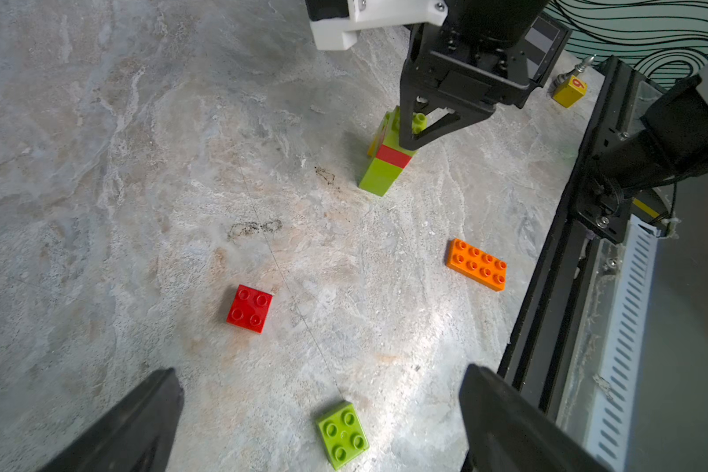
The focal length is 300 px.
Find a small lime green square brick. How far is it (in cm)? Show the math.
Pixel: (346, 443)
Edges: (324, 442), (361, 427)
Size in the image = sqrt((361 - 324)^2 + (442 - 427)^2) = 40 px
Real size ≈ 3.2 cm
Distance = focal length * real size / size in the image = 300 * 3.2 / 40 = 24.0 cm
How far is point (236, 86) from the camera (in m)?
0.375
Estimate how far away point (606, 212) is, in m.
0.388
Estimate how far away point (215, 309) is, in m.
0.271
